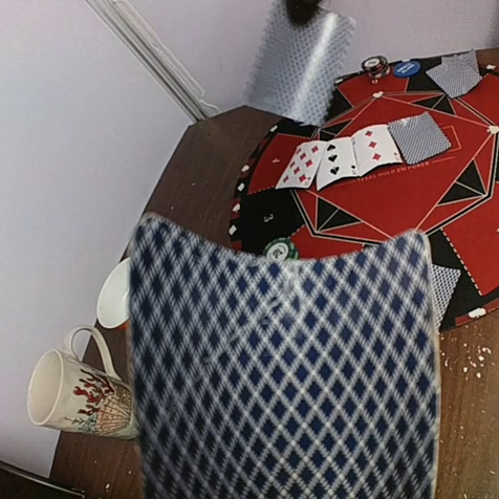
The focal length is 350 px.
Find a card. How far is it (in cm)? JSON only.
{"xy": [340, 165], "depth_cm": 45.0}
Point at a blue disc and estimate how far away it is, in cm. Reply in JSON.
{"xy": [407, 68], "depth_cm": 50.0}
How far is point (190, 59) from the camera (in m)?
0.682
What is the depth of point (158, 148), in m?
0.722
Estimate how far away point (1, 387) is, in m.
0.413
